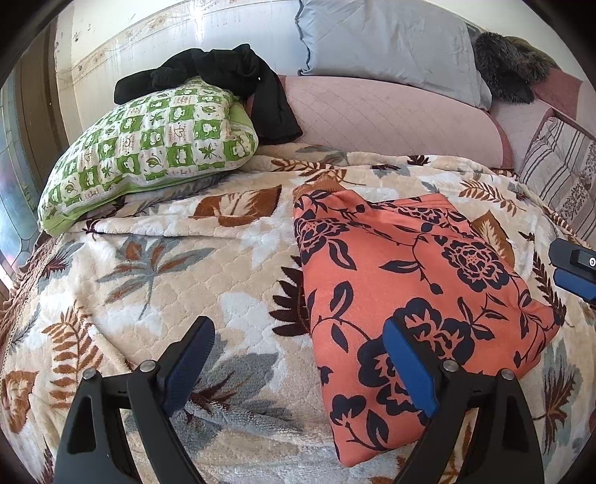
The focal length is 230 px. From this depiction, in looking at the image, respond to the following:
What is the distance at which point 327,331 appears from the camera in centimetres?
14.1

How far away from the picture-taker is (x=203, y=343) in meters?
0.097

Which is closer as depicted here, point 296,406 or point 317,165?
point 296,406

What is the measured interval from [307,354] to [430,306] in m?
0.103

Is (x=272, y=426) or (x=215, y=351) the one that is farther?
(x=215, y=351)

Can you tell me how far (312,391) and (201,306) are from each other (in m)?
0.129

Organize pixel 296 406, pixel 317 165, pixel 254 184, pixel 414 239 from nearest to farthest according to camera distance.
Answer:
1. pixel 296 406
2. pixel 414 239
3. pixel 254 184
4. pixel 317 165

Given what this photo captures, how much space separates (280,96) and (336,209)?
0.331m

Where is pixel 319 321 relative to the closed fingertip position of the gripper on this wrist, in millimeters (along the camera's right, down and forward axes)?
(15, 10, 20)

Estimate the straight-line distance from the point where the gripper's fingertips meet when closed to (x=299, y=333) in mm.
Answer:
67

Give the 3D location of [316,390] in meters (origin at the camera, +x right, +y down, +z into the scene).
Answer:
(0.014, 0.102, 0.152)

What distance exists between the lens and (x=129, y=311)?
19.4 centimetres

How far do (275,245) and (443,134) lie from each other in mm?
495

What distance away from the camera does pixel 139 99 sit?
29.3 cm

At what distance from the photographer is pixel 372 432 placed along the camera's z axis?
0.089 meters

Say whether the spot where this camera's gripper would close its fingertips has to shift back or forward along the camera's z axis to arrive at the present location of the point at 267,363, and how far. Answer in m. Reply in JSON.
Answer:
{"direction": "forward", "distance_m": 0.038}

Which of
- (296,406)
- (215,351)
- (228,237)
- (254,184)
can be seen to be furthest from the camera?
(254,184)

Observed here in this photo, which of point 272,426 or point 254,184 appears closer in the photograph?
point 272,426

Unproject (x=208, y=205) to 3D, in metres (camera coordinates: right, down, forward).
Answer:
(-0.129, -0.074, 0.313)

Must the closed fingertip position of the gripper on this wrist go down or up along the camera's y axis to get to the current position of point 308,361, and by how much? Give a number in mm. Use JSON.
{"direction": "down", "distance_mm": 50}

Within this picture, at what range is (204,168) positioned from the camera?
332 millimetres

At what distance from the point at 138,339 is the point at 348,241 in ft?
0.708

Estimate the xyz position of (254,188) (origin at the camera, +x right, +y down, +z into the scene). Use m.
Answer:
(-0.071, -0.113, 0.367)

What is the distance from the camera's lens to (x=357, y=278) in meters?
0.157

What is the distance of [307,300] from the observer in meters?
0.173

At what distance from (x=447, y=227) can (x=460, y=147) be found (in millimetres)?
382

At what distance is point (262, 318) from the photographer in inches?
7.83
